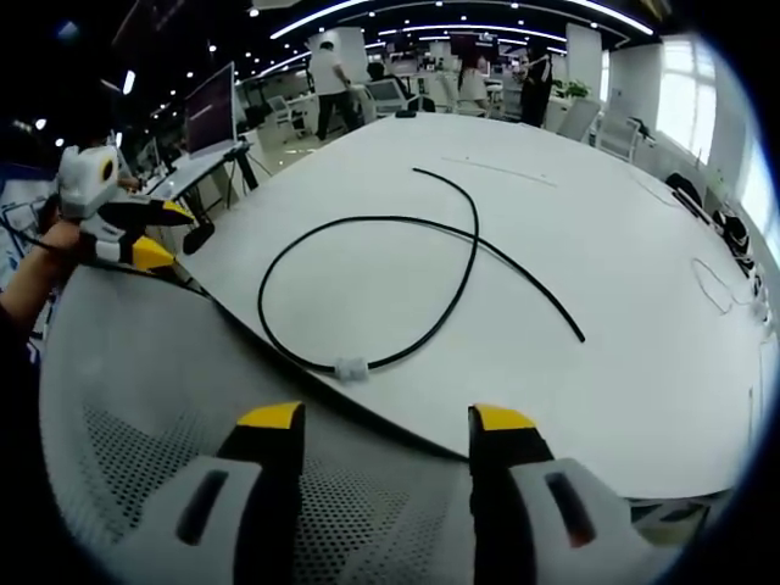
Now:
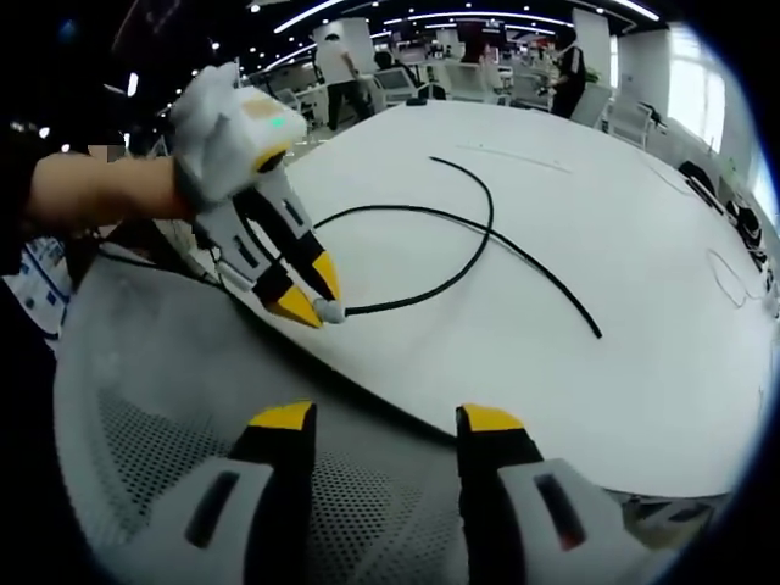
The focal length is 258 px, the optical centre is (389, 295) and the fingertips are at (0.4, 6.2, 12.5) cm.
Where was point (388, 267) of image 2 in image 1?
[377, 278]
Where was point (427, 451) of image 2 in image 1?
[414, 461]
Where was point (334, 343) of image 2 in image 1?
[321, 352]
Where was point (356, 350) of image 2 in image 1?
[343, 360]
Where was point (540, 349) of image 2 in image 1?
[526, 355]
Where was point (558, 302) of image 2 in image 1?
[545, 309]
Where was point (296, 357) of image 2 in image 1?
[282, 366]
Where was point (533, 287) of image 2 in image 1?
[520, 294]
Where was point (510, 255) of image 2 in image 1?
[498, 263]
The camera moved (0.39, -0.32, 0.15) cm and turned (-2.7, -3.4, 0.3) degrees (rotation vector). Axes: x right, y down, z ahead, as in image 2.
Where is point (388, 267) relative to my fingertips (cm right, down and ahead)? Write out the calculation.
Match in image 1: (377, 278)
Lens distortion: small
With the camera's turn undone = (377, 278) rotated by (2.7, 3.4, -0.3) degrees = (392, 266)
Disparity in x = 392 - 388 = 4 px, too small to triangulate
Depth ≈ 33.1 cm
Right of the camera = (x - centre x) * depth / focal length = (388 - 389) * 33.1 / 258 = -0.1 cm
Down from the camera = (y - centre y) * depth / focal length = (267 - 295) * 33.1 / 258 = -3.6 cm
From the fingertips = (right, down, depth) - fingertips = (-0.1, -3.6, 33.1) - (0.4, 6.2, 12.5) = (-0.5, -9.8, 20.6) cm
Between the fingers? no
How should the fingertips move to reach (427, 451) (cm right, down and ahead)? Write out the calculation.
Match in image 1: (414, 461)
Lens distortion: too large to triangulate
Depth ≈ 18.5 cm
Right of the camera ≈ 3.1 cm
Down from the camera ≈ 13.0 cm
From the fingertips = (right, down, depth) - fingertips = (3.1, 13.0, 18.5) - (0.4, 6.2, 12.5) = (2.7, 6.8, 6.0) cm
Between the fingers? no
